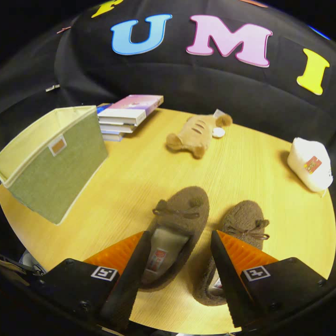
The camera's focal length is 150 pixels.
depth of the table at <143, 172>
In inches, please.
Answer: 15.0 inches
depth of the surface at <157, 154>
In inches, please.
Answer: 17.1 inches
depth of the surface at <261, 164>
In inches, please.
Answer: 15.5 inches
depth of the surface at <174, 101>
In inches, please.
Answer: 27.1 inches
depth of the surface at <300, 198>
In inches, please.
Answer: 11.4 inches
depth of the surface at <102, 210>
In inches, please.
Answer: 11.9 inches
